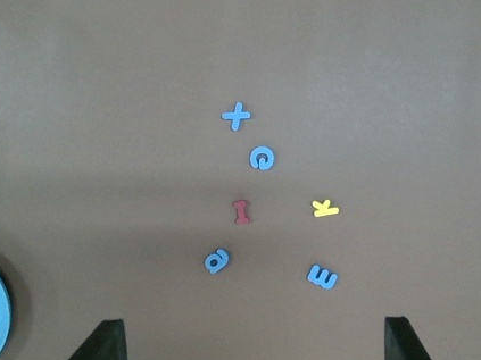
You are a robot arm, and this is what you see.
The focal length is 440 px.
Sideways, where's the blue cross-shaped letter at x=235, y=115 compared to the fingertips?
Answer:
5.1 cm to the left.
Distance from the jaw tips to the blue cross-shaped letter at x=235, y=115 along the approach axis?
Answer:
Approximately 43.6 cm.
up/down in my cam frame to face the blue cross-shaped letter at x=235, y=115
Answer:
Up.
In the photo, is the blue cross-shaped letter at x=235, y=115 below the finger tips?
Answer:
No.
